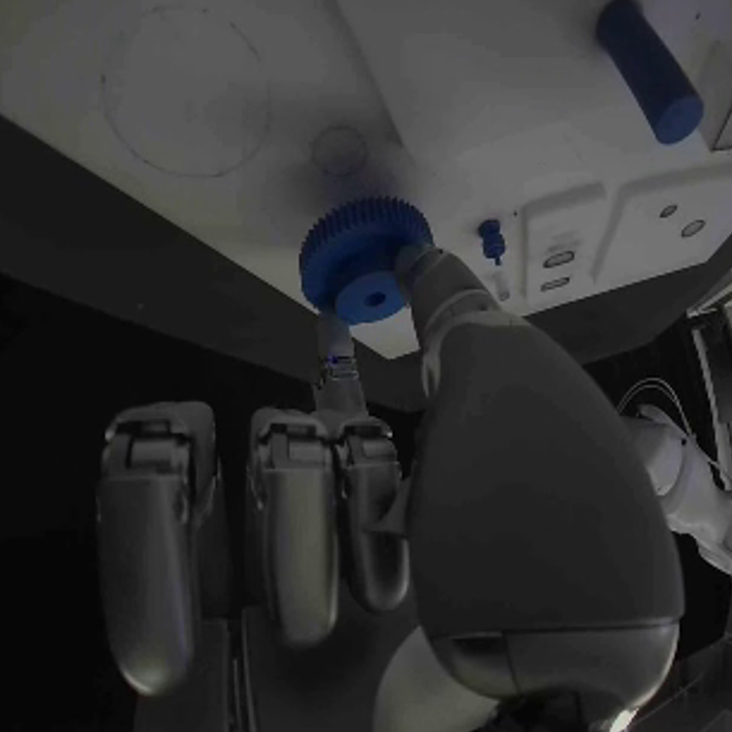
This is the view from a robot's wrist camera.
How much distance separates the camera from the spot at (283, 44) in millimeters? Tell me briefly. Its depth is about 83 millimeters.
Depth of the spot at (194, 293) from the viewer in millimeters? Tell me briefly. About 204 millimeters from the camera.
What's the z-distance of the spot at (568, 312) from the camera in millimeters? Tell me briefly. Maybe 322 millimeters.
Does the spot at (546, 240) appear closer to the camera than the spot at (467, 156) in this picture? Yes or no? no
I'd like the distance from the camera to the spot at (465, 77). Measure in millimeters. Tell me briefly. The spot at (465, 77) sits about 86 millimeters away.
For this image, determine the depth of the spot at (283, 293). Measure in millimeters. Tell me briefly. The depth is 221 millimeters.
